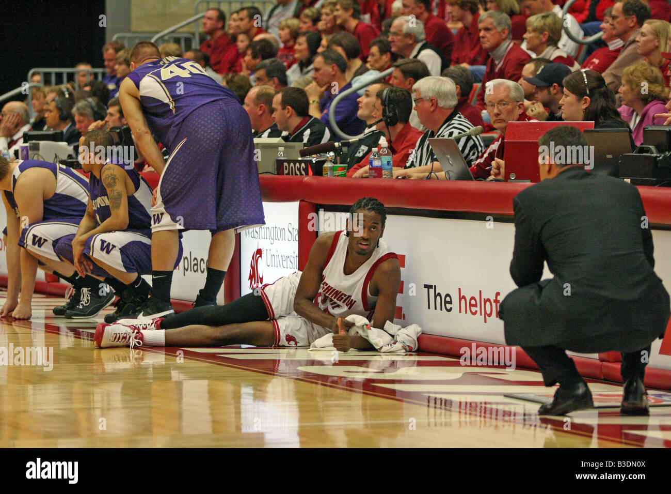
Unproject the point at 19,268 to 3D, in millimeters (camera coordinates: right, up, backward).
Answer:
(-2263, -157, -15125)

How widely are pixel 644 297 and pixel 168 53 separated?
418 inches

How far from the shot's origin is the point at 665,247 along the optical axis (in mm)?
9633

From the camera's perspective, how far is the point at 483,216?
1137 centimetres

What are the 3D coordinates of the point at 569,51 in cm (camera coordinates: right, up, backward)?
(210, 176, -1897)

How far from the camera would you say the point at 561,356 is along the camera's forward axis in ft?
27.4

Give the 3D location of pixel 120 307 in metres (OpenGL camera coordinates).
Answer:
(-1.46, -0.41, -14.34)

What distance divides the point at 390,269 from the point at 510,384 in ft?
6.54

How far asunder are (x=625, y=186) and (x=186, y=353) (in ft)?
13.6

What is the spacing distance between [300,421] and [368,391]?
54.7 inches

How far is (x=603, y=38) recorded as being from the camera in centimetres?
1689

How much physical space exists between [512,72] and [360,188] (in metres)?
4.97

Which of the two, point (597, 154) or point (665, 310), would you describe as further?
point (597, 154)

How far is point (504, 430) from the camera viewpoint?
7887 mm

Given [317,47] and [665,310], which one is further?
[317,47]

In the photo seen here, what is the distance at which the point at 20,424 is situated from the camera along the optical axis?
8062 millimetres

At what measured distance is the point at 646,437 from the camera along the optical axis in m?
7.63

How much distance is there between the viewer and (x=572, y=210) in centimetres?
822

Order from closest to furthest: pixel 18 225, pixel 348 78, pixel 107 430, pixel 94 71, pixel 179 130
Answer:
pixel 107 430
pixel 179 130
pixel 18 225
pixel 348 78
pixel 94 71

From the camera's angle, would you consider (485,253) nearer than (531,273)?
No

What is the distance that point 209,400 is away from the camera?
9047 millimetres

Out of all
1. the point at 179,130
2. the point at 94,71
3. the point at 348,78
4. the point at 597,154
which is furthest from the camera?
the point at 94,71

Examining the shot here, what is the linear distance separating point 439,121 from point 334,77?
6011mm
